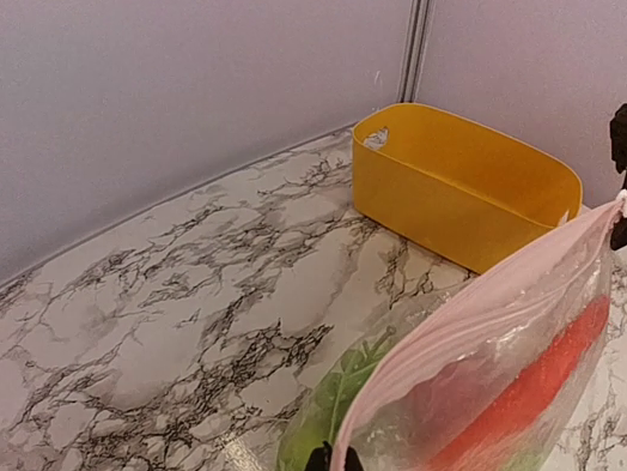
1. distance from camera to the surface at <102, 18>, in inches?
15.8 inches.
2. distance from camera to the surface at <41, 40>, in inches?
14.2 inches.
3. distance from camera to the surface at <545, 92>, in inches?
26.4 inches.
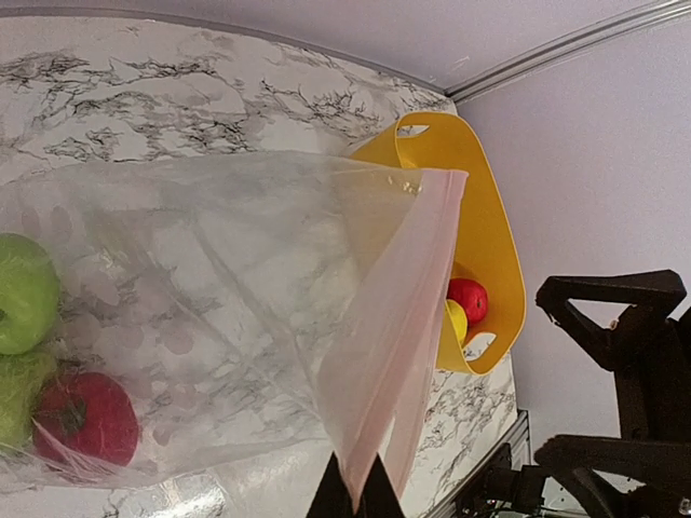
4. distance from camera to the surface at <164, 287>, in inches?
10.8 inches.
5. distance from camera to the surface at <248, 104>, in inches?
14.7 inches.
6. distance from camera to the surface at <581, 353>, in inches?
24.6 inches.
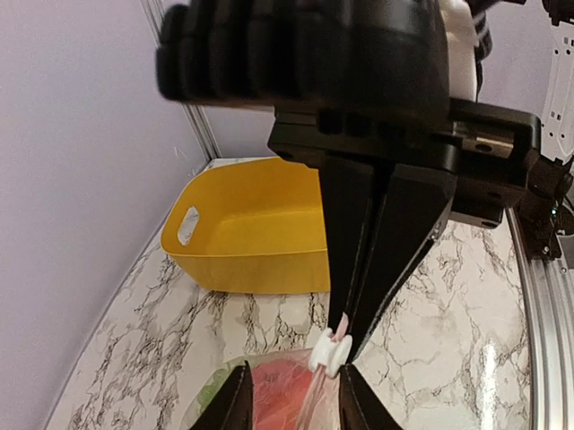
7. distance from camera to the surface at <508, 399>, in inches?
10.2 inches.
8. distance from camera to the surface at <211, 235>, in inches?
22.3 inches.
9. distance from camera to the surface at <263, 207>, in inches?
23.0 inches.
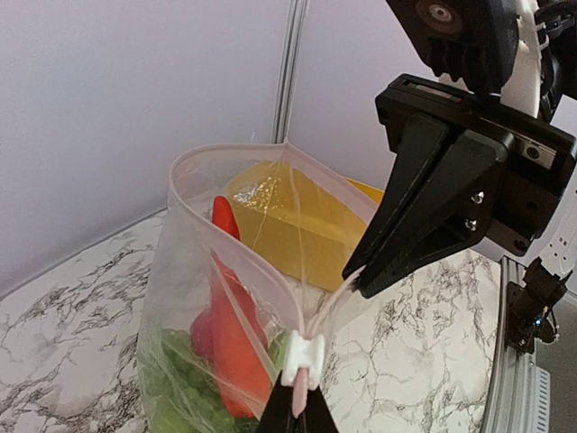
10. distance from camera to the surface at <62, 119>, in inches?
14.8 inches.
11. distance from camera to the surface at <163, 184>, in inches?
24.7 inches.
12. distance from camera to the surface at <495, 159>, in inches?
3.8 inches.
